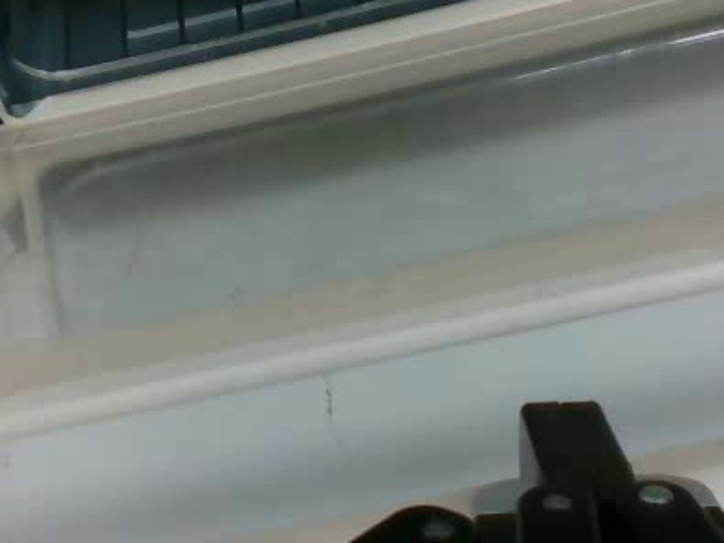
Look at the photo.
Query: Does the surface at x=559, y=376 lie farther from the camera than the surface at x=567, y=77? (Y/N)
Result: N
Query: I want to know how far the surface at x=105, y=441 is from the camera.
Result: 42.4 centimetres
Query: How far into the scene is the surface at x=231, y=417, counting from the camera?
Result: 41.9 centimetres
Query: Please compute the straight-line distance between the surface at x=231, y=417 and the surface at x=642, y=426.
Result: 15.1 centimetres
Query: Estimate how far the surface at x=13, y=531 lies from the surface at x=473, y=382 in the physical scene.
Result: 17.9 centimetres
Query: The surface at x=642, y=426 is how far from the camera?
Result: 38.2 centimetres
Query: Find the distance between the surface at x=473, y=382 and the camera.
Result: 40.5 centimetres
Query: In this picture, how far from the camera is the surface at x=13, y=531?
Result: 41.0 centimetres
